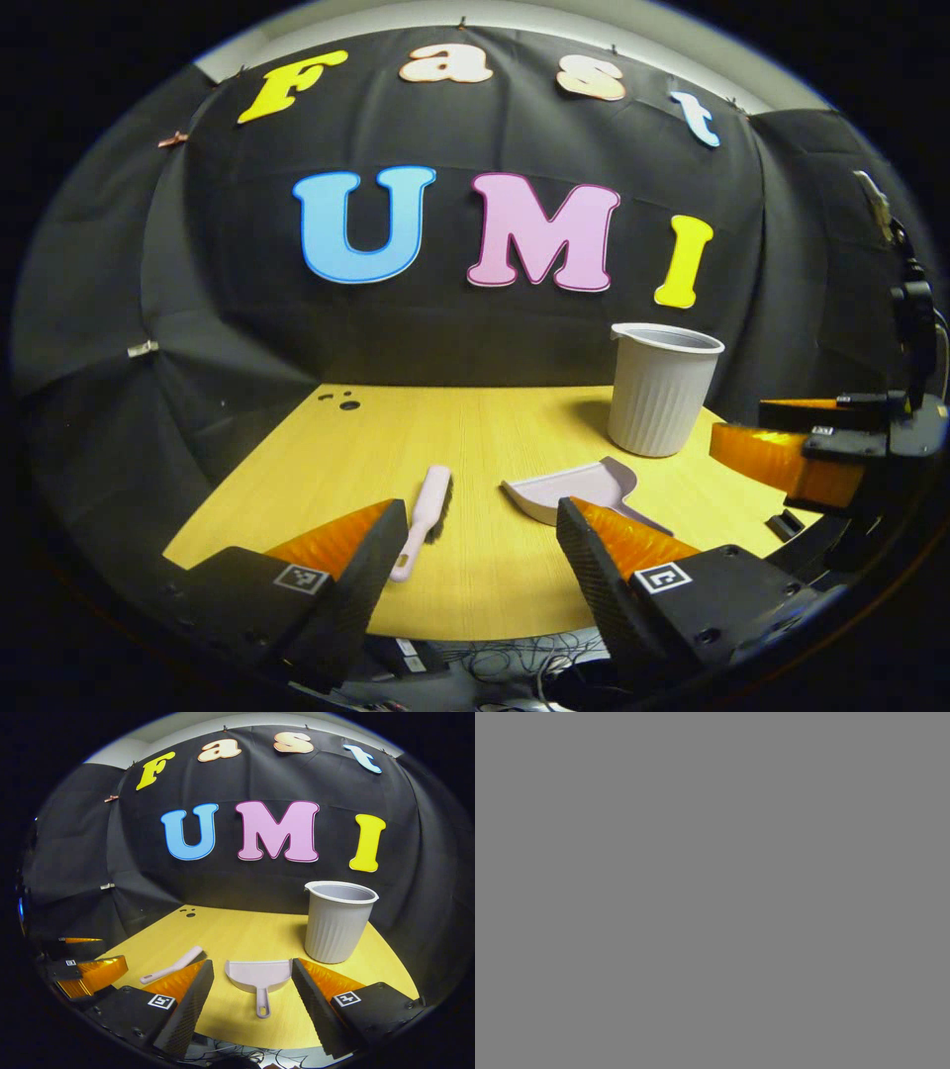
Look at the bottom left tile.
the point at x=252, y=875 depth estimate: 663 mm
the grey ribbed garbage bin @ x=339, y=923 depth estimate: 315 mm
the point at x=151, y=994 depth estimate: 65 mm
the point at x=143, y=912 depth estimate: 794 mm
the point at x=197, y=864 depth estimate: 712 mm
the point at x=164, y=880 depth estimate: 808 mm
